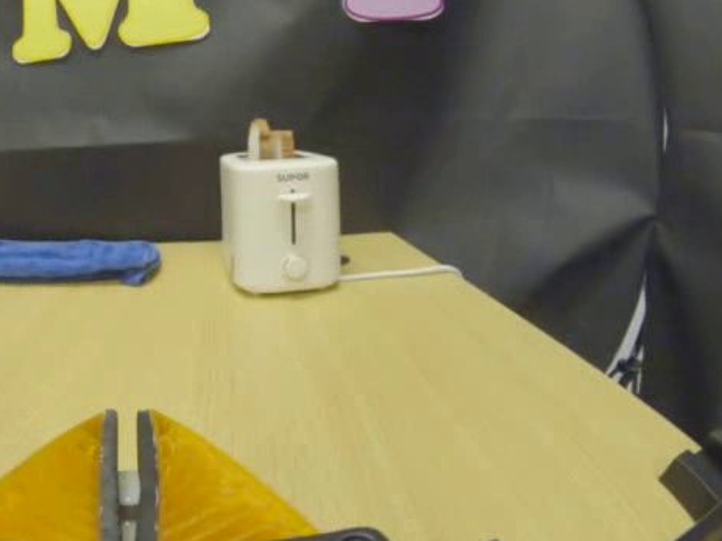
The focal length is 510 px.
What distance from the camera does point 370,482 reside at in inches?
10.22

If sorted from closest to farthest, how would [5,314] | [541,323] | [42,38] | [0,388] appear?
[0,388], [5,314], [42,38], [541,323]

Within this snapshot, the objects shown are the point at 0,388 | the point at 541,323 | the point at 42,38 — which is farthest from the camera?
the point at 541,323

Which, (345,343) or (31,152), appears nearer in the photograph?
(345,343)

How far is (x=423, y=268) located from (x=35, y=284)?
50.6 centimetres

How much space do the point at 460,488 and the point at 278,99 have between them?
638 millimetres

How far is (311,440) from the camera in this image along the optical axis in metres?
0.30

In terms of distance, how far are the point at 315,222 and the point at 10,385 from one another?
0.36 metres

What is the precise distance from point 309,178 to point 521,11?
1.630ft

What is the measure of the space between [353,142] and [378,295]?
30.8 cm

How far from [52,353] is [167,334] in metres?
0.11

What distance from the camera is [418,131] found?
2.461 feet

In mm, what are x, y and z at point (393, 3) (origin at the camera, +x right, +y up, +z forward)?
(86, 423, 644)

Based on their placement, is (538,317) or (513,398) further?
(538,317)

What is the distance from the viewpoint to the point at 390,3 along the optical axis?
2.112ft

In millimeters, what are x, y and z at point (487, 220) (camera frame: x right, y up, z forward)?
(210, 80, 791)

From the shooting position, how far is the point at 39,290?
0.52m

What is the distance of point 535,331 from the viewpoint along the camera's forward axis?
1.528ft

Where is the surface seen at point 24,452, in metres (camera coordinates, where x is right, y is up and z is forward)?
(-0.184, -0.137, 0.234)

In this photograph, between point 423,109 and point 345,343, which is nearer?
point 345,343

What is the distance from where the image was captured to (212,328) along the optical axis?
0.47m

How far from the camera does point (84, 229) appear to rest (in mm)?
719

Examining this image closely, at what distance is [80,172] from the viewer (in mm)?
682
